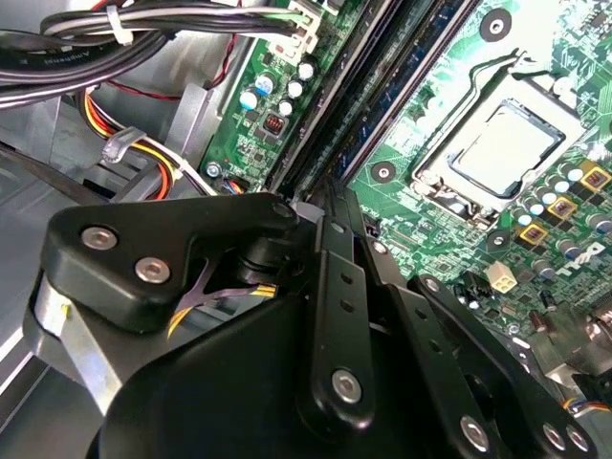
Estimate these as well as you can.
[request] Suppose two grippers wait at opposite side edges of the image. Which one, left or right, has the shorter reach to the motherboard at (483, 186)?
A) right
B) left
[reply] A) right
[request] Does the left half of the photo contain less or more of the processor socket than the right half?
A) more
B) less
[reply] B) less
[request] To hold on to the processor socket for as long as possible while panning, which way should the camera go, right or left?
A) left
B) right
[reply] B) right
